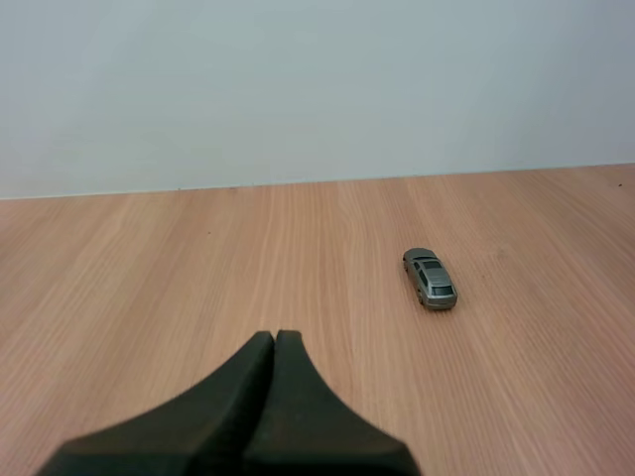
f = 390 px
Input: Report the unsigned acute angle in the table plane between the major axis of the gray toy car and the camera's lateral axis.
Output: About 81 deg
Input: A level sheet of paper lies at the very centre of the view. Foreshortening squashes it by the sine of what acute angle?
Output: About 35 deg
